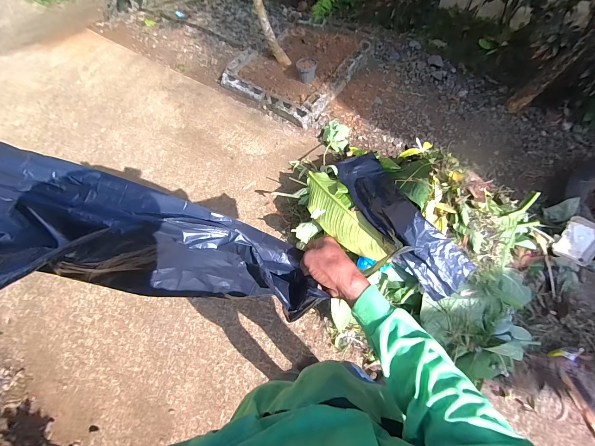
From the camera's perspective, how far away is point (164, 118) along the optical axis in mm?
2150

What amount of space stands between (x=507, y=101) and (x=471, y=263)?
59.59 inches

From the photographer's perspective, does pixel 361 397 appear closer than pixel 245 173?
Yes

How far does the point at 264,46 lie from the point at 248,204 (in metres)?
1.416

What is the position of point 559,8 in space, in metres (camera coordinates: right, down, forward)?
(1.530, -1.257, 1.679)

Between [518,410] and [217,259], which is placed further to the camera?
[518,410]

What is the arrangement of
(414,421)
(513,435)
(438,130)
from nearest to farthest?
(513,435), (414,421), (438,130)

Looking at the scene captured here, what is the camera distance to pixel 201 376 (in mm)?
1322

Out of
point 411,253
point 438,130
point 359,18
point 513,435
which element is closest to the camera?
point 513,435

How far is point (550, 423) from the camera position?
1.155 metres

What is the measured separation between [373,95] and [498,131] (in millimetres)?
839

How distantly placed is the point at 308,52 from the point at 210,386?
2.283 meters

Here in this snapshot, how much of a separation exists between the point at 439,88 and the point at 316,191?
57.59 inches

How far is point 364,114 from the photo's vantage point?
6.401 feet

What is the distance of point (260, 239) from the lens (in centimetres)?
45.6

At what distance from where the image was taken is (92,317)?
1.489 m

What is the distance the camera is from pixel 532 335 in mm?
1199

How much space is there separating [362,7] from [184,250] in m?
2.605

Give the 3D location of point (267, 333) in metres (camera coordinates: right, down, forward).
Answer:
(-0.142, 0.526, 1.369)

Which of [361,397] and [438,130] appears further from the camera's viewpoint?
[438,130]

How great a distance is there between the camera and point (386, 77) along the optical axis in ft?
7.045

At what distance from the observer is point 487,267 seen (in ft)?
3.632

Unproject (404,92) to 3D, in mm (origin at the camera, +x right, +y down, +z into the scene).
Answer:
(781, -952, 2093)
